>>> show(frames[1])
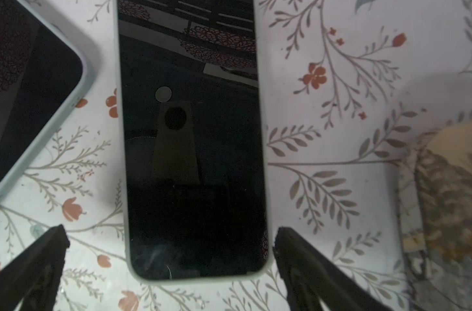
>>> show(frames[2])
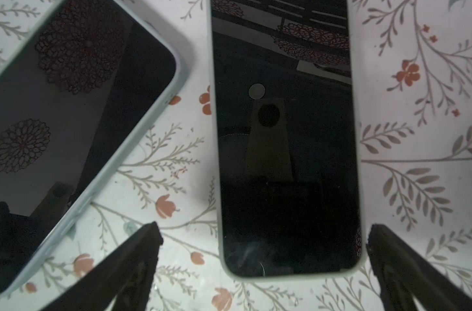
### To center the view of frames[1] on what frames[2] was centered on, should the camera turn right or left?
left

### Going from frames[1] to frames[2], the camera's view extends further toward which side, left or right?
left

